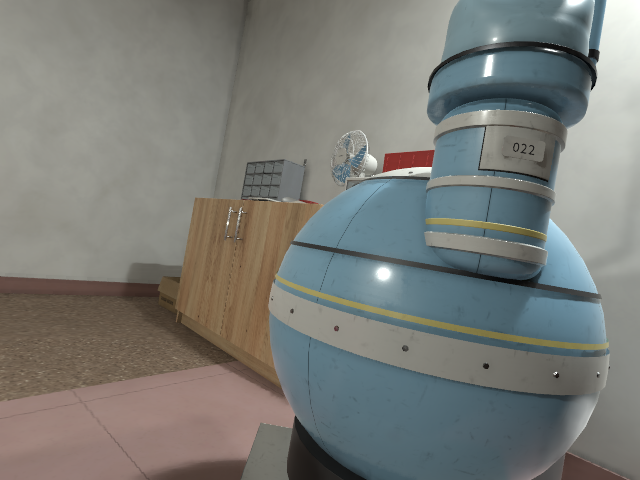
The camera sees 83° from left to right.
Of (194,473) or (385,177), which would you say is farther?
(194,473)

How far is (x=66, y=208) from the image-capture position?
2315mm

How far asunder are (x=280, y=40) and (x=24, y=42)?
60.83 inches

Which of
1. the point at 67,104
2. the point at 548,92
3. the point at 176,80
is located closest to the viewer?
the point at 548,92

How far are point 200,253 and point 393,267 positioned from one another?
1766 millimetres

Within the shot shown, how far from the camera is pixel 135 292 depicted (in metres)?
2.65

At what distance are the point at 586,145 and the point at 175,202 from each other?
2.56m

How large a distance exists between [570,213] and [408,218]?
104.6cm

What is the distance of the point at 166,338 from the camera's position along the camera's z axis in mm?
1840

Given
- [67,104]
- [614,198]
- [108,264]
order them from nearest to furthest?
[614,198]
[67,104]
[108,264]

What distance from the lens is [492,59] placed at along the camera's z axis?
15.04 inches

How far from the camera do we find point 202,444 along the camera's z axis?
3.286ft

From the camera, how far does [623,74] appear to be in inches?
45.56

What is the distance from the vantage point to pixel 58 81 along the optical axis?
2.22 metres

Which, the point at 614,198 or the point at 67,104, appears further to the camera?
the point at 67,104

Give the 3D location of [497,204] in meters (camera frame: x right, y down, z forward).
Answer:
(0.190, -0.038, 0.385)

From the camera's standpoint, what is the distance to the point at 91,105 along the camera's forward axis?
7.701 ft

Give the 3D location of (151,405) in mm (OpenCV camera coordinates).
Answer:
(-542, 533, 1161)

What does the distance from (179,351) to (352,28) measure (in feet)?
6.49

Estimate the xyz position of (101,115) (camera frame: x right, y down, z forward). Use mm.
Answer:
(-1448, -825, 2392)

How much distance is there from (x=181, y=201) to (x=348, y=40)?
1.68 metres

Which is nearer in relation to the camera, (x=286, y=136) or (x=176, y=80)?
(x=286, y=136)

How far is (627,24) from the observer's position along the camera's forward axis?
3.831 ft
